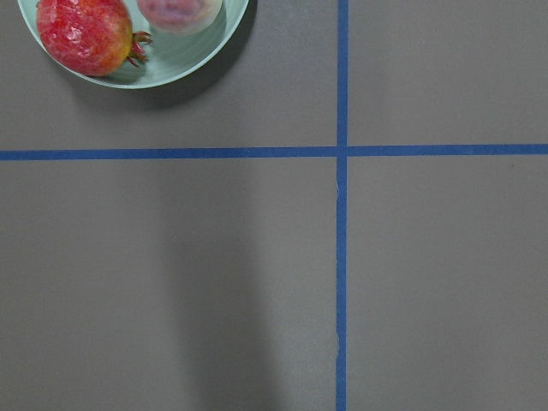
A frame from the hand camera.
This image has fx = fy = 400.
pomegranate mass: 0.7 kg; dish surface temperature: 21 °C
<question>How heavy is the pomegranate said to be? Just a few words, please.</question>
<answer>0.7 kg</answer>
<question>Need depth of the red fruit at pixel (83, 37) from the camera. Spell it out.</question>
<answer>Thirty-three centimetres</answer>
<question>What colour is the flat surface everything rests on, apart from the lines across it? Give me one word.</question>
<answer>Grey</answer>
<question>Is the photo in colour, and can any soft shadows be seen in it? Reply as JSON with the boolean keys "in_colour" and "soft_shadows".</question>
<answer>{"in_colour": true, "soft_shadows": true}</answer>
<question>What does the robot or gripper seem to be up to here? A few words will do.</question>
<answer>Unclear, perhaps picking or placing fruit</answer>
